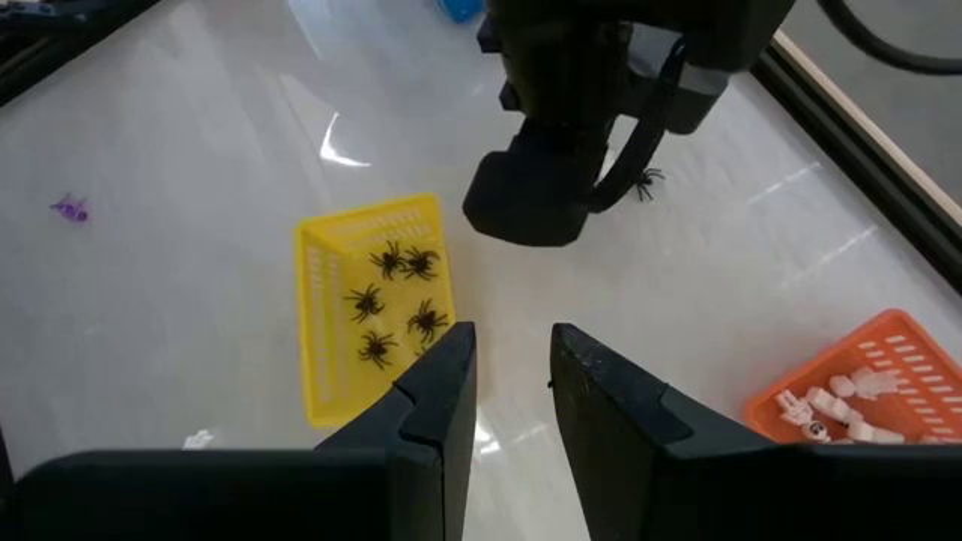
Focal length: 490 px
Checking alignment with the yellow basket at (341, 239): does the arm go left or right?
Left
From the jaws, how far left or right is the black plastic spider at (366, 299), in cm?
Left 10.2 cm
From the jaws, how far left or right is the orange basket at (890, 344), in cm?
Right 24.6 cm
Is the yellow basket at (341, 239) beyond where the jaws end up after a 14 cm advance along their pointing direction?
Yes
If the gripper moves 9.2 cm in the direction it points, is it still short of the orange basket at (890, 344), or not?
Yes
if the hand moves 60 cm straight ahead, does it still fall short of the black plastic spider at (366, 299)
No
